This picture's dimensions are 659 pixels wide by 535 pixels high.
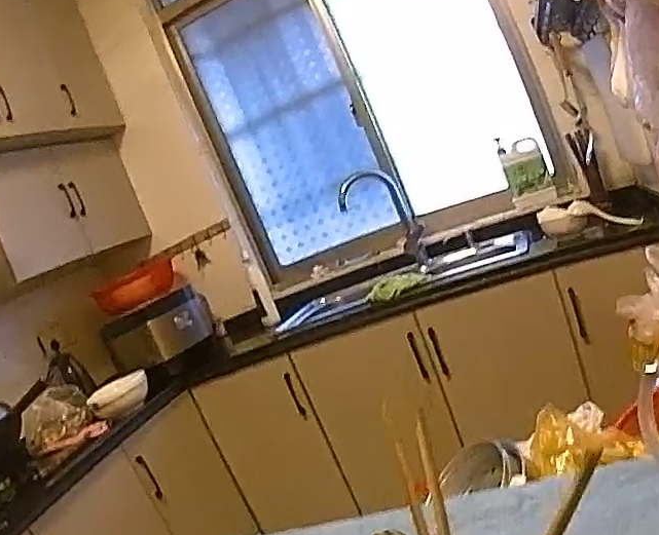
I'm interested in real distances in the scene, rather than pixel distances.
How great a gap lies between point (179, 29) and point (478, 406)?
1.825 metres

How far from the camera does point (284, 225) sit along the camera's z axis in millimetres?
2405

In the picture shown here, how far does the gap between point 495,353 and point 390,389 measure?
0.977 ft

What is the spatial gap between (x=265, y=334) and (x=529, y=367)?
2.646 ft

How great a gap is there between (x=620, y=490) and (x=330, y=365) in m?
1.188

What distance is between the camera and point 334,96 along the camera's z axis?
226.6 centimetres

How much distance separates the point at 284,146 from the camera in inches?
92.94

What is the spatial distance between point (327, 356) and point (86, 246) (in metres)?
0.941

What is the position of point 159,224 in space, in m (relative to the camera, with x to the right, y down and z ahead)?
(-0.643, -0.192, 2.393)

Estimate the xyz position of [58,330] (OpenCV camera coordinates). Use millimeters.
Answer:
(-977, 170, 2149)

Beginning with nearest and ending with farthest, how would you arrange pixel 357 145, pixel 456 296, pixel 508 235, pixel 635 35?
pixel 635 35 < pixel 456 296 < pixel 508 235 < pixel 357 145

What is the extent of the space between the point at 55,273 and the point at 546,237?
152.2 centimetres

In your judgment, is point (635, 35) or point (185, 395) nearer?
point (635, 35)

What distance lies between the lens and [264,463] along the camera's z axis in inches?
71.89

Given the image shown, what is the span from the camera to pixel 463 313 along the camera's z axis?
155.4 cm

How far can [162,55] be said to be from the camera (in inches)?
90.00

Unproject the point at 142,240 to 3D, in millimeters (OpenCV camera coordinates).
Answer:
(-719, -135, 2411)

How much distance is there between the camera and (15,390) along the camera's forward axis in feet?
6.196

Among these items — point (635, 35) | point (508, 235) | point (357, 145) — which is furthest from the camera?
point (357, 145)

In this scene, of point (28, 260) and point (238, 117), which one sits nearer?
point (28, 260)

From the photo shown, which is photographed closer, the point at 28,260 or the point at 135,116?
the point at 28,260

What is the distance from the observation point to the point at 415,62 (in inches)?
83.94

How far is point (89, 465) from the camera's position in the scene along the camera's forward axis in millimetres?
1383
